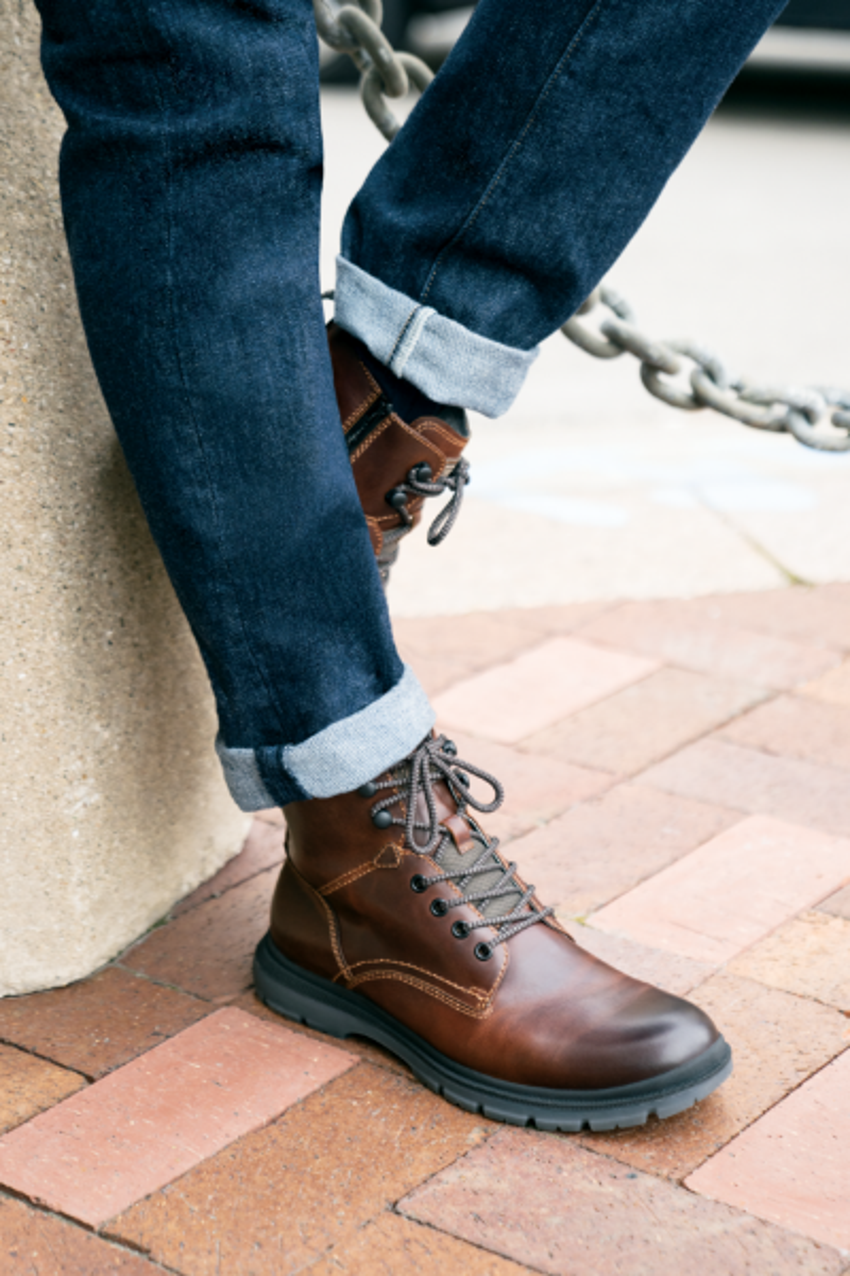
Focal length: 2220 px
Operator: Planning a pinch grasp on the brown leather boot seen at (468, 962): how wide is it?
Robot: around 0.12 m
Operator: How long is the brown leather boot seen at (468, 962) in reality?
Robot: around 0.28 m
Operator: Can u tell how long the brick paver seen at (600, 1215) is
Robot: around 0.24 m
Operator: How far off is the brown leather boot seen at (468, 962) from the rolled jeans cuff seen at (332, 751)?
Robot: around 0.15 m
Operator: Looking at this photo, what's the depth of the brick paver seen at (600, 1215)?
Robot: around 1.20 m
